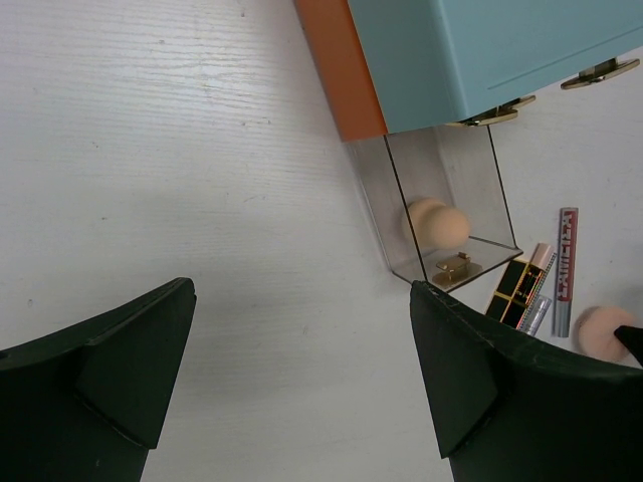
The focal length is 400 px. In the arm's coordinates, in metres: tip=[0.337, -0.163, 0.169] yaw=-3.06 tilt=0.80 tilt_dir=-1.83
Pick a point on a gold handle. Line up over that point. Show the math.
Gold handle: at (617, 69)
Going straight down, the gripper lands at: (240, 238)
Offset right in the picture ≈ 0.186 m
Offset up in the picture ≈ 0.102 m
Picture right, in the arm's axes = (cos(yaw), sin(yaw)) = (cos(-3.06), sin(-3.06)) = (-0.997, -0.082)
Picture up, in the arm's axes = (-sin(yaw), cos(yaw)) = (0.082, -0.997)
Move = offset right * picture right + offset up * picture up = 0.186 * (-0.997, -0.082) + 0.102 * (0.082, -0.997) = (-0.177, -0.117) m
Goal = tip + move = (0.337, -0.163) + (-0.177, -0.117) = (0.160, -0.280) m
Length of the move = sqrt((-0.177)^2 + (-0.117)^2) = 0.212 m
Lined up before the move (within 0.02 m)? 0.212 >= 0.02, so no
